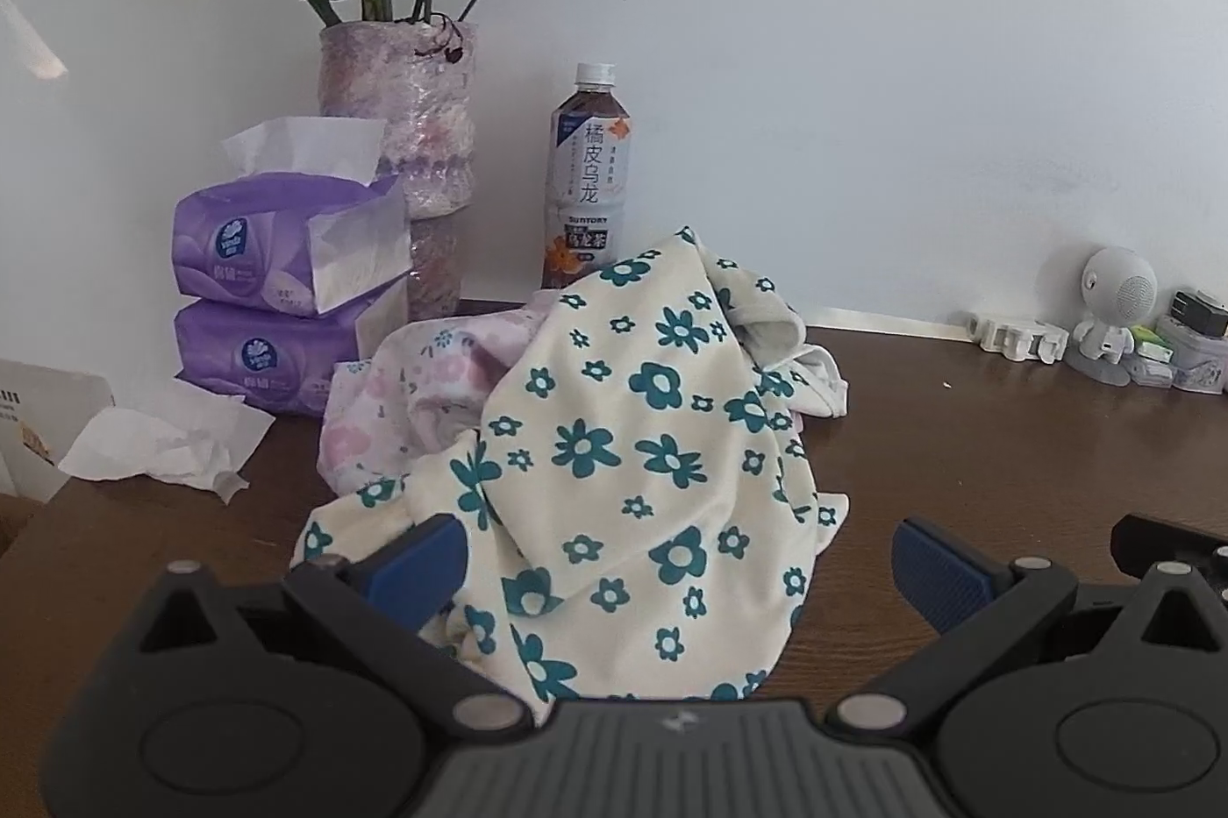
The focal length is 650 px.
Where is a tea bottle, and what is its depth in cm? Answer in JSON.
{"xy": [591, 181], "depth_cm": 47.6}
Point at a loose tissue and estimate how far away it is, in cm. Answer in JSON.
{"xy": [166, 444], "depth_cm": 29.2}
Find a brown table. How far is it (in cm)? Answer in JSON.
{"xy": [990, 435], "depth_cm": 44.6}
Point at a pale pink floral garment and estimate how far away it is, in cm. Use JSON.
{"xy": [420, 373], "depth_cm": 29.8}
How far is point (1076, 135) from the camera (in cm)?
53.5
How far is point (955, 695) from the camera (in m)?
0.06
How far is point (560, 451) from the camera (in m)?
0.29
